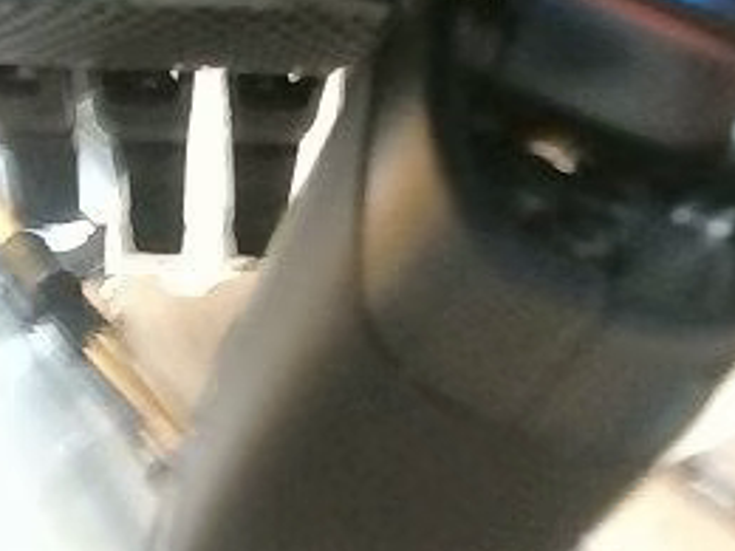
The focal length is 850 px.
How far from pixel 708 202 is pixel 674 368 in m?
0.012

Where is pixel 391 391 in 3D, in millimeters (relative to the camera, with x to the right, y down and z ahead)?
(2, 8, 62)

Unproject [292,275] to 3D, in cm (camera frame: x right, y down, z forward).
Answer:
(-0.6, 0.0, 6.9)

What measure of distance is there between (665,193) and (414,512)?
0.099 feet

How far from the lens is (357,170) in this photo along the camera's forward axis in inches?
2.47

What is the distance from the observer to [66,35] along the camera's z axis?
0.070 m

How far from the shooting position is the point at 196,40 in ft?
0.238

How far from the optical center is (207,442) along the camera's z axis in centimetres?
8.1

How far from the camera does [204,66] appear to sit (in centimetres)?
7.8

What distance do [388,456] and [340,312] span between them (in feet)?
0.041

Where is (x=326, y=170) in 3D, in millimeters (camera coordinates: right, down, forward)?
(-3, -8, 69)

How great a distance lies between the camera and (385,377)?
61 millimetres

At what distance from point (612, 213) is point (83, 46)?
46 mm

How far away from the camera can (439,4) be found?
0.059 meters

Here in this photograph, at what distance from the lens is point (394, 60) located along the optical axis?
61 mm

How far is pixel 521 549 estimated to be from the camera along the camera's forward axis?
0.232ft
